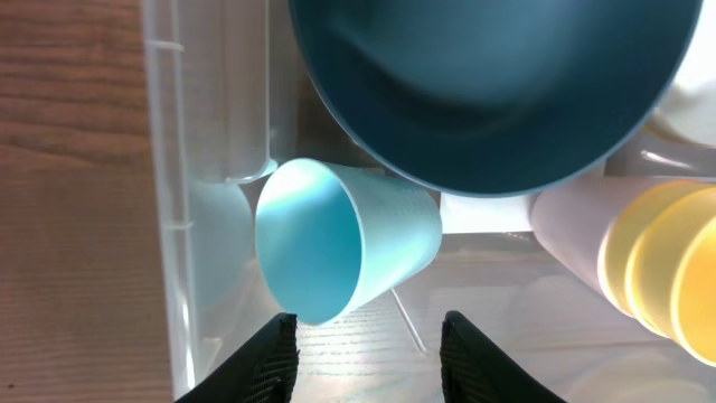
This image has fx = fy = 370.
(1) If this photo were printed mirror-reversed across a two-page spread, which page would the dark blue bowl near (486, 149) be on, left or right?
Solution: Left
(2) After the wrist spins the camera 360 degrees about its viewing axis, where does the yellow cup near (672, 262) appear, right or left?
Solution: Right
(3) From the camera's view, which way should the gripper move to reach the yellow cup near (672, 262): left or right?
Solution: Right
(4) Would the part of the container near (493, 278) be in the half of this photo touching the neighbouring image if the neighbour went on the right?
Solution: Yes
